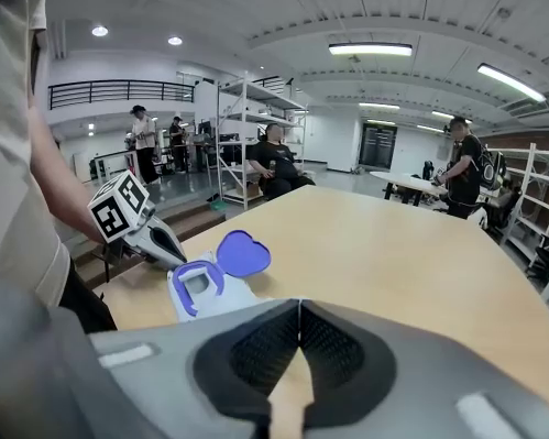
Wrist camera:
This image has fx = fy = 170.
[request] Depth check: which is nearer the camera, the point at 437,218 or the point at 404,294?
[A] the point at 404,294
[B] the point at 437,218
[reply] [A]
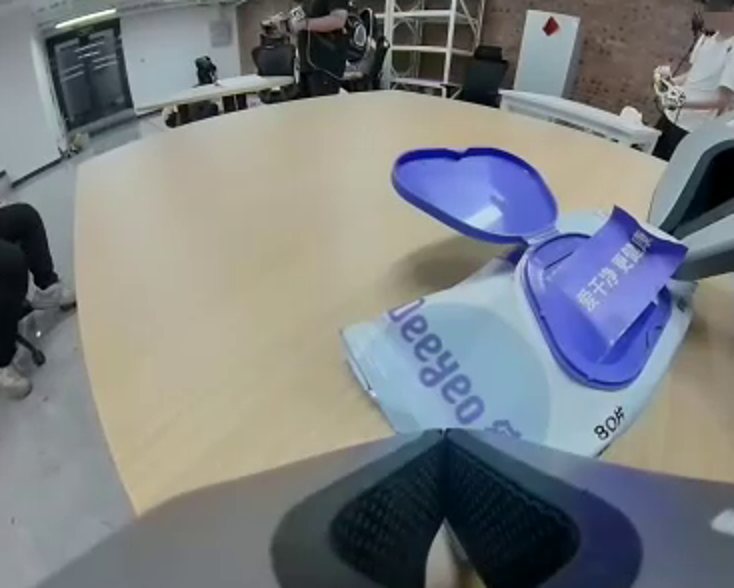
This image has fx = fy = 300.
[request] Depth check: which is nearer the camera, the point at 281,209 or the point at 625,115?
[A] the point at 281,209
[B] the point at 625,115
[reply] [A]
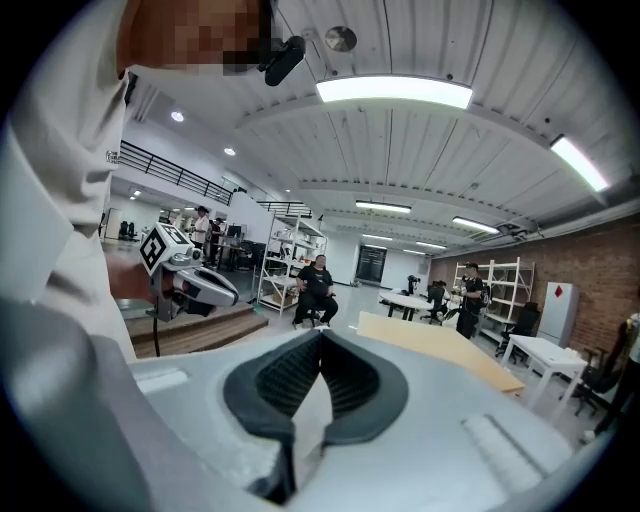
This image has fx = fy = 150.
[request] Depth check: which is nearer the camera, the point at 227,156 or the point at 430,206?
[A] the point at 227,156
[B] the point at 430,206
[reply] [B]
